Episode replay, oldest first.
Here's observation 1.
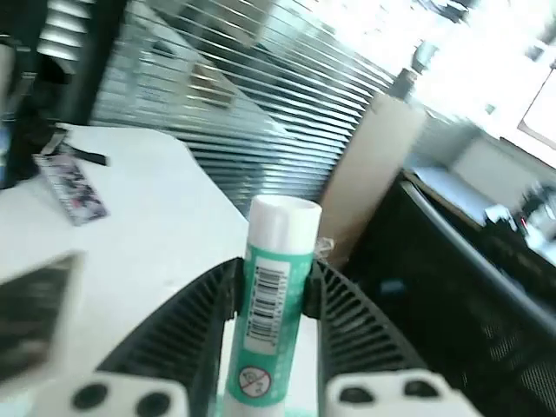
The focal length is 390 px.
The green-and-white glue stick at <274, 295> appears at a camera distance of 13 cm.
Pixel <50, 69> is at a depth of 50 cm.
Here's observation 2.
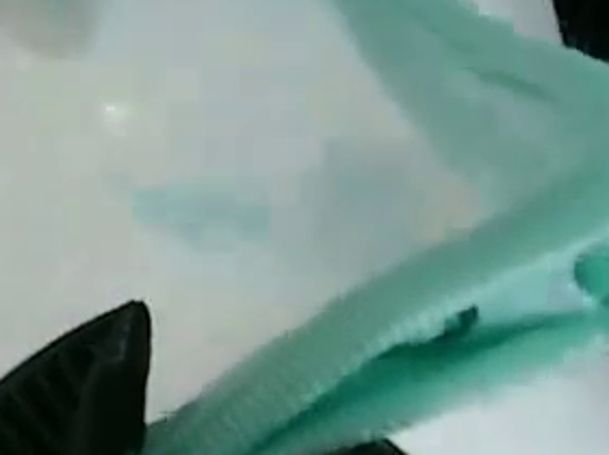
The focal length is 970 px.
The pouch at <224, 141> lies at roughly 33 cm from the camera.
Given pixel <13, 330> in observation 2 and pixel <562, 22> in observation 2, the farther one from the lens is pixel <562, 22> in observation 2.
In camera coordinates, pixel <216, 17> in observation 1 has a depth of 75 cm.
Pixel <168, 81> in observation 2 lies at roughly 32 cm from the camera.
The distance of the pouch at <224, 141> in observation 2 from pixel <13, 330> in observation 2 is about 9 cm.
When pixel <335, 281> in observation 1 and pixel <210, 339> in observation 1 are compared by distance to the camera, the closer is pixel <210, 339> in observation 1.
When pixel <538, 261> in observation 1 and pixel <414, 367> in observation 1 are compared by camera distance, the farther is pixel <538, 261> in observation 1.
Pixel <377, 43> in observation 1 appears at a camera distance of 108 cm.
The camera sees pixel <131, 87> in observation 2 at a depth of 32 cm.
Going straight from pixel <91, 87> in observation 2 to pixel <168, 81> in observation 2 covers 3 cm.
